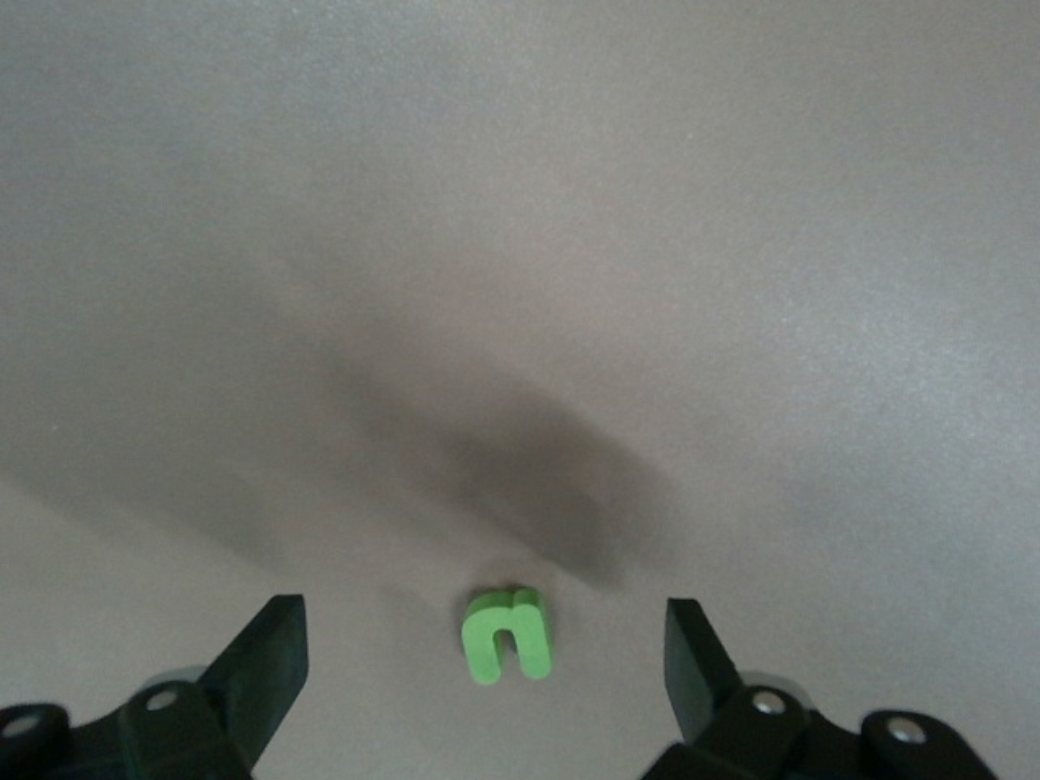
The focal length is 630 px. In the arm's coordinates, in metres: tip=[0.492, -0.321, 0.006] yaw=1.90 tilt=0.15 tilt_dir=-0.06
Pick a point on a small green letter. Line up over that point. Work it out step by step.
Small green letter: at (517, 613)
Spot straight below the gripper: (488, 621)
Error right in the picture ≈ 0.007 m
Error up in the picture ≈ 0.003 m
Picture right, in the arm's axes = (cos(yaw), sin(yaw)) = (cos(1.90), sin(1.90)) = (-0.323, 0.946)
Picture up, in the arm's axes = (-sin(yaw), cos(yaw)) = (-0.946, -0.323)
Move = error right * picture right + error up * picture up = 0.007 * (-0.323, 0.946) + 0.003 * (-0.946, -0.323) = (-0.005, 0.006) m
New position = tip + move = (0.492, -0.321) + (-0.005, 0.006) = (0.487, -0.315) m
Distance to move = sqrt((-0.005)^2 + 0.006^2) = 0.008 m
Lined up to begin with (within 0.02 m)? 0.008 < 0.02, so yes
